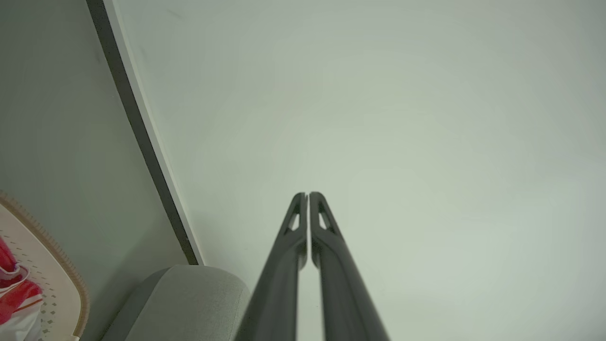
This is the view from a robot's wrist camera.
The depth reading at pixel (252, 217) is 0.810 m.
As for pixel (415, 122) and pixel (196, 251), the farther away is pixel (196, 251).
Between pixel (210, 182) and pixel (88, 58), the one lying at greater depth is pixel (210, 182).
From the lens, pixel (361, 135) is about 0.645 m away.
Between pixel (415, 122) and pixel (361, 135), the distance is 0.148 m.
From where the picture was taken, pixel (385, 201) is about 0.765 m away.
